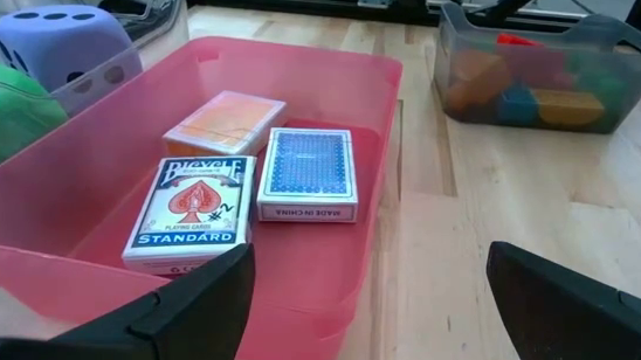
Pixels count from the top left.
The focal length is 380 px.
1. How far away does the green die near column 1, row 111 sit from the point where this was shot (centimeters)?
Depth: 20.8 centimeters.
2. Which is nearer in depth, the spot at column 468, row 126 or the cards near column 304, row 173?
Should be the cards near column 304, row 173.
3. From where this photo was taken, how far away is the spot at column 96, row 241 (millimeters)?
The camera is 244 millimeters from the spot at column 96, row 241.
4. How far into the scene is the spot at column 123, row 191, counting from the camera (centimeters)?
Roughly 27.4 centimeters from the viewpoint.
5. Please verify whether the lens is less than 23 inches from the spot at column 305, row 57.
Yes.
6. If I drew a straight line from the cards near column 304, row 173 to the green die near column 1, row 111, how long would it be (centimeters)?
Around 17.1 centimeters.
